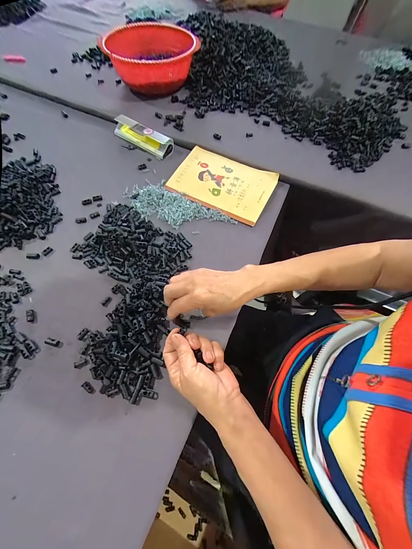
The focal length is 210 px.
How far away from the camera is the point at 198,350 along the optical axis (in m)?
0.28

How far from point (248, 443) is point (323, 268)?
0.24 m

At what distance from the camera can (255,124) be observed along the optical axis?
54.5 cm

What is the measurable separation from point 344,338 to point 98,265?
0.41 m

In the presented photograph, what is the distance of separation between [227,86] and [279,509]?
0.84 m

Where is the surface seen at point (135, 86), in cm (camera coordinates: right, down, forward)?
(-18.7, -49.8, 56.2)

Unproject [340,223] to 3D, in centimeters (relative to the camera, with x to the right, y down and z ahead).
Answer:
(32.0, -12.0, 50.4)

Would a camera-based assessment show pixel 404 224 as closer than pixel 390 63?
Yes

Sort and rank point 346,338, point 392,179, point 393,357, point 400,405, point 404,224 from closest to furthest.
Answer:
point 400,405 → point 393,357 → point 346,338 → point 404,224 → point 392,179

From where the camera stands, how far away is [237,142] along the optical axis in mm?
515

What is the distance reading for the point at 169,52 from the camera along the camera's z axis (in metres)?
0.62

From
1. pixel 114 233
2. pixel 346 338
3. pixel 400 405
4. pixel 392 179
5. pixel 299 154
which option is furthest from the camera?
pixel 392 179

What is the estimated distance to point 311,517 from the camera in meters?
0.20

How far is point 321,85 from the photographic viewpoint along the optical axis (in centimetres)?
64.0

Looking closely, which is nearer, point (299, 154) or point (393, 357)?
point (393, 357)

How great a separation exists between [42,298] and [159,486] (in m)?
0.36

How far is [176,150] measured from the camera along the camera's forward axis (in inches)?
20.23

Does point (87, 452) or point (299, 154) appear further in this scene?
point (299, 154)

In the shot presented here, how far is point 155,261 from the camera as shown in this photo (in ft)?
1.21

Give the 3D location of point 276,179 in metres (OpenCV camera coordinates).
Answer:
(0.155, -0.207, 0.462)

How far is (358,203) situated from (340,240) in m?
0.12

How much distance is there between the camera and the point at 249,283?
0.29m

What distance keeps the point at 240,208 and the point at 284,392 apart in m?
0.34
